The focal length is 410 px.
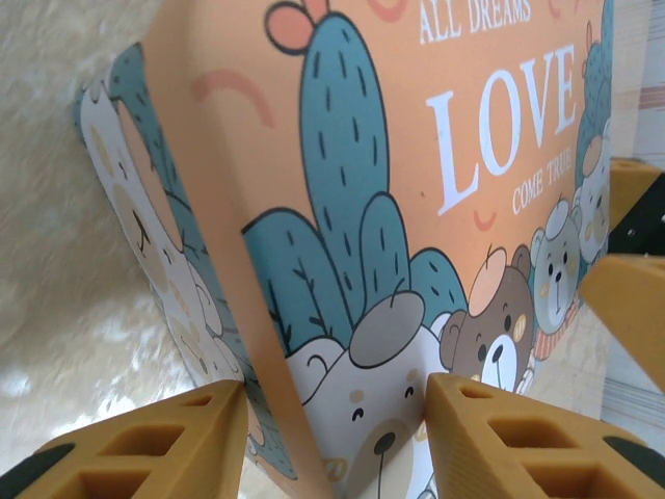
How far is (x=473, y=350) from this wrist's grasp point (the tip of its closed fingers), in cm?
3.9

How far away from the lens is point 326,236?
0.07m

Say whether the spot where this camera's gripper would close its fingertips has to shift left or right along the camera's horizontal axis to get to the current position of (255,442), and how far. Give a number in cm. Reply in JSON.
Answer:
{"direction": "left", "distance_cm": 1.9}

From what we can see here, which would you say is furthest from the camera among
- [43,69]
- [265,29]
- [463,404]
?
[43,69]

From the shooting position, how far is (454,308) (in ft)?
0.31

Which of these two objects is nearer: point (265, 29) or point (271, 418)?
point (265, 29)

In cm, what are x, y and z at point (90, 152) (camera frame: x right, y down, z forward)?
(-5.9, -2.4, 10.0)

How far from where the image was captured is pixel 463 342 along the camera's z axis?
0.10 metres

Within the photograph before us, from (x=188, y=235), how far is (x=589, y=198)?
0.15m

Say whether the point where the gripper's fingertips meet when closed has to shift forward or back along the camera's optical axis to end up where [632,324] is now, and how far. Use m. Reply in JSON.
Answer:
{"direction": "forward", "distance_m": 0.021}

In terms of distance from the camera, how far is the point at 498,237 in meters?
0.10

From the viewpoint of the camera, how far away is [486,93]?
9.1cm

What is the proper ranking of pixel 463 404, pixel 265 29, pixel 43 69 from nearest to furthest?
1. pixel 265 29
2. pixel 463 404
3. pixel 43 69

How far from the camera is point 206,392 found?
8.3 centimetres

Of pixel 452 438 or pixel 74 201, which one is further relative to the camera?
pixel 74 201

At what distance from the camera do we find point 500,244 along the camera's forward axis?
10.6cm

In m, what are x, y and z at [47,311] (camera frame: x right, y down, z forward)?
(-0.071, 0.016, 0.102)

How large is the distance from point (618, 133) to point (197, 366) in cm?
50.5

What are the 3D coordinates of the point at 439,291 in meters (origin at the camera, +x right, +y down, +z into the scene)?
(0.024, 0.010, 0.089)

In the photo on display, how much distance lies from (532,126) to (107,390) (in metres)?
0.14

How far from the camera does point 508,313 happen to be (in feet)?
0.38

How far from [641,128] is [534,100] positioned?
57.6 cm

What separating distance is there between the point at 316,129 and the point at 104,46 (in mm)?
78

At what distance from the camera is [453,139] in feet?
0.28

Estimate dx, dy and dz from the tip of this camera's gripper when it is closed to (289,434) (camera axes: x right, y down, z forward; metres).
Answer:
(-0.009, 0.003, -0.014)

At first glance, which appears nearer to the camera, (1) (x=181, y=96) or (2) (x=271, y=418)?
(1) (x=181, y=96)

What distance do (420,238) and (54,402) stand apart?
0.338ft
